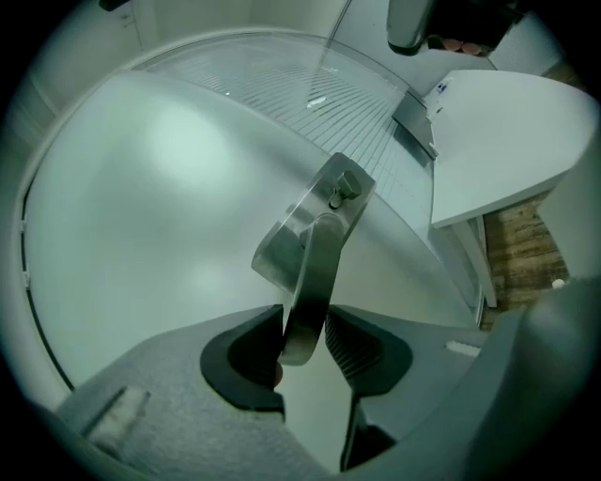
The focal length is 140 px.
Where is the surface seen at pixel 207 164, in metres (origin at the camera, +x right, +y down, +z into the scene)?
(-0.166, -0.129, 0.205)

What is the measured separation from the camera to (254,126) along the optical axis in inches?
9.80

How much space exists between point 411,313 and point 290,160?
438 millimetres

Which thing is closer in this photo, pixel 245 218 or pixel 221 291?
pixel 221 291

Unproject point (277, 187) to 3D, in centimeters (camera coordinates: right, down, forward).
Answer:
(-4.2, -8.8, 23.3)

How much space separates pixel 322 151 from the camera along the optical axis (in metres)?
0.279

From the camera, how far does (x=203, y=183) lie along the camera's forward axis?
0.197 m

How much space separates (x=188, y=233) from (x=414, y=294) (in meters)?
0.477

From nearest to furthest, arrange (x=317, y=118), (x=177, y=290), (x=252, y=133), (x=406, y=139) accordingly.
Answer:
(x=177, y=290) < (x=252, y=133) < (x=317, y=118) < (x=406, y=139)

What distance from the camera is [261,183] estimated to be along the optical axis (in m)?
0.226

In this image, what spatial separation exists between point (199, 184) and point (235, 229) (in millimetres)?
102

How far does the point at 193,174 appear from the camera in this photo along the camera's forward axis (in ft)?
0.640

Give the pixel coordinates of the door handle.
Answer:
[315,255]

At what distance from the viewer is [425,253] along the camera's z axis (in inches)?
12.35

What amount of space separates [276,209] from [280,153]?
0.392ft

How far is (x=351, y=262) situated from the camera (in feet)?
0.799

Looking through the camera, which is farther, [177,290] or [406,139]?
[406,139]

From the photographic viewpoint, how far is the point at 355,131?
0.333 m
